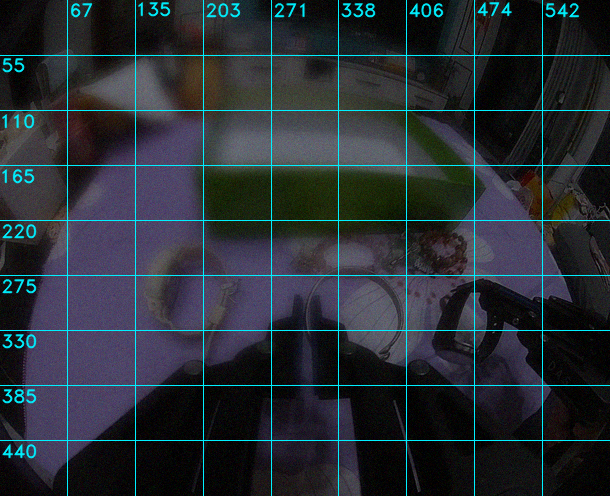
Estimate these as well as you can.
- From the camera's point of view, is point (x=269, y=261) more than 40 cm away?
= No.
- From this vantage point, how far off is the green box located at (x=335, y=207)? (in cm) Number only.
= 18.3
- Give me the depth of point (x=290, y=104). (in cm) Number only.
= 28.8
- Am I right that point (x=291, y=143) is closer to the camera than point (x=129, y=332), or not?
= No.
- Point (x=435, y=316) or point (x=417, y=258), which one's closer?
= point (x=435, y=316)
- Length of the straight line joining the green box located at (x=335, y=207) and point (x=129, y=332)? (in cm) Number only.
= 19.0
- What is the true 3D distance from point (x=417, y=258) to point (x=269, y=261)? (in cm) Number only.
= 14.3
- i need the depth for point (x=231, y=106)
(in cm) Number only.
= 27.2
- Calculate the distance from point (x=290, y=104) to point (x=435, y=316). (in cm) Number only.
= 31.2
